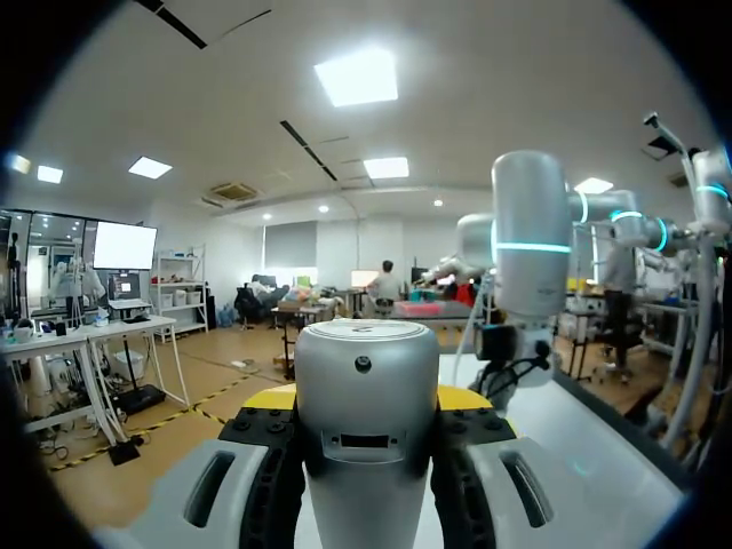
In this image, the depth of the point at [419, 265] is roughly 4.9 meters.
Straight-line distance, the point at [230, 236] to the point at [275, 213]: 1.3 meters.
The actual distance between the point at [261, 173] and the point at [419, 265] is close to 3.5 meters.
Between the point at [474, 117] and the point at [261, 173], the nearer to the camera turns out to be the point at [474, 117].
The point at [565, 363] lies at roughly 2.0 meters from the camera.
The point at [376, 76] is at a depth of 1.4 meters.
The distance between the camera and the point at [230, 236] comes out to 4.9 meters.
